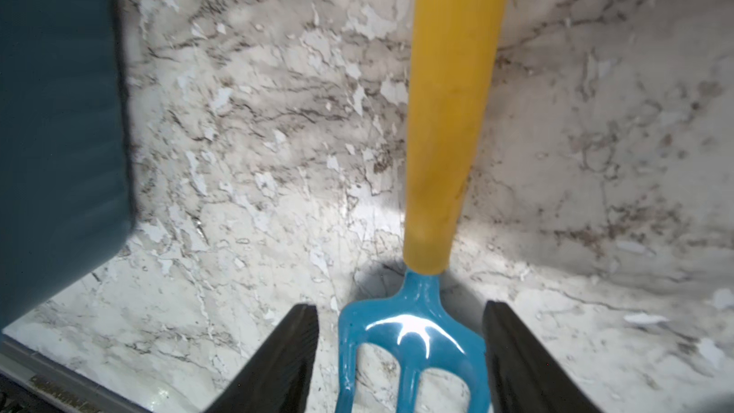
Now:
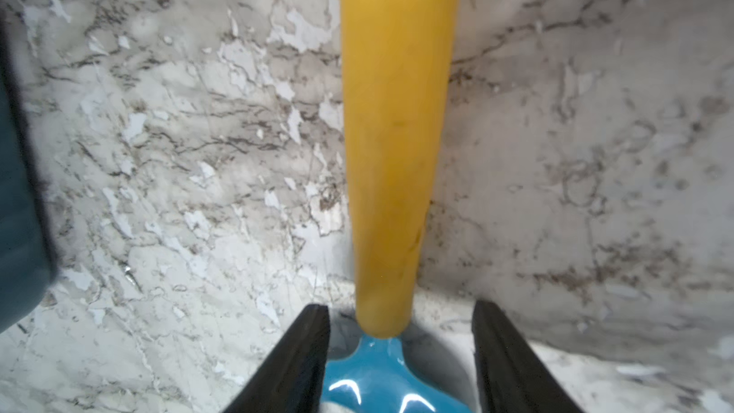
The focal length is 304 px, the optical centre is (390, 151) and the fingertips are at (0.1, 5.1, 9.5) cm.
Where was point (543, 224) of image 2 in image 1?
[564, 187]
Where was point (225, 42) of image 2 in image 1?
[307, 30]
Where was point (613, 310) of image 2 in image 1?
[622, 264]
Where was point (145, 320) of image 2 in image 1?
[208, 270]
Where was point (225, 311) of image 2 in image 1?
[281, 262]
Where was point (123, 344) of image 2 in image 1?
[185, 293]
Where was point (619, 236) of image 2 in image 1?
[629, 198]
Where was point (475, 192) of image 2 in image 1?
[508, 158]
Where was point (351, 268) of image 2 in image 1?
[396, 224]
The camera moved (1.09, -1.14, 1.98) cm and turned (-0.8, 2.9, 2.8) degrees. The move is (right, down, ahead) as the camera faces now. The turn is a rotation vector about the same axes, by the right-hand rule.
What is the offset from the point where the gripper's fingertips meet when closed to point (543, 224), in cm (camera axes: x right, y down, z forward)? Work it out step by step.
Match in image 1: (564, 187)
Lens distortion: small
With the camera's turn undone = (564, 187) rotated by (0.8, -2.9, -2.8) degrees = (545, 174)
Disparity in y = 174 - 224 = -50 px
Pixels from centre = 174 - 151 = 23 px
Depth = (focal length × move down - pixels from centre × move ahead) / disparity = (304 × (-1.14) - 23 × 1.98) / (-50) = (-346.56 - 45.54) / (-50) = -392.1 / (-50) = 7.8 cm
Right of the camera = (x - centre x) × depth / focal length = (543 - 390) × 7.8 / 304 = 3.9 cm
Down from the camera = (y - centre y) × depth / focal length = (224 - 151) × 7.8 / 304 = 1.9 cm
Offset = (right, down, depth) - fingertips = (3.9, 1.9, 7.8) - (0.1, 5.1, 9.5) = (3.8, -3.2, -1.7) cm
If I closed now, would that point be between the fingertips? no
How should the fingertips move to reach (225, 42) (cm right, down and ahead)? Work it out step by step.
Match in image 1: (307, 30)
Lens distortion: small
With the camera's turn undone = (307, 30) rotated by (0.8, -2.9, -2.8) degrees = (284, 28)
Disparity in x = 284 - 225 = 59 px
Pixels from centre = 284 - 390 = -106 px
Depth = (focal length × move right - pixels from centre × move ahead) / disparity = (304 × 1.09 - (-106) × 1.98) / 59 = (331.36 - (-209.88)) / 59 = 541.24 / 59 = 9.2 cm
Right of the camera ≈ -5.0 cm
Down from the camera ≈ -3.1 cm
Offset = (right, down, depth) - fingertips = (-5.0, -3.1, 9.2) - (0.1, 5.1, 9.5) = (-5.1, -8.2, -0.3) cm
If I closed now, would that point be between the fingertips? no
